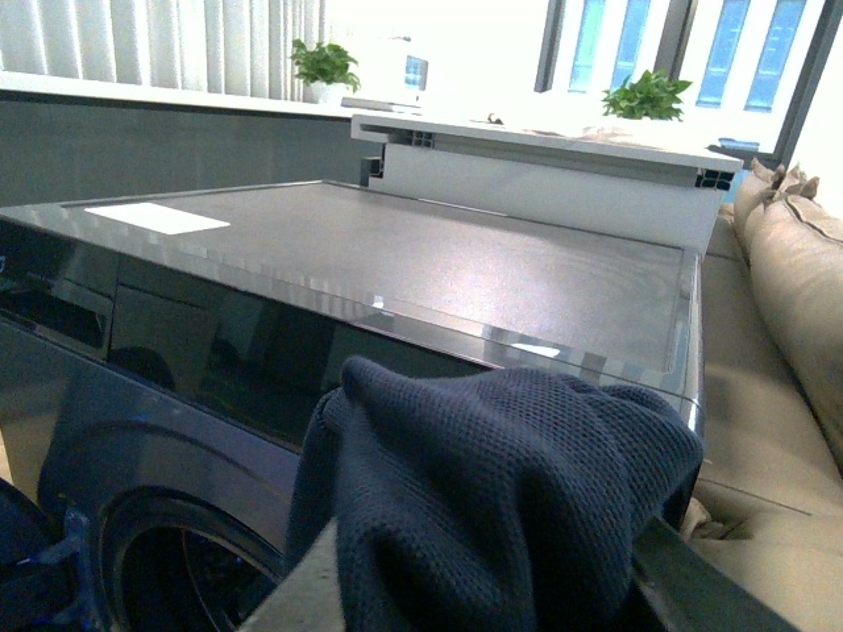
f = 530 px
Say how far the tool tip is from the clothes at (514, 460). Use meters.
Straight-line range from the fingertips to the clothes at (514, 460): 0.039 m.
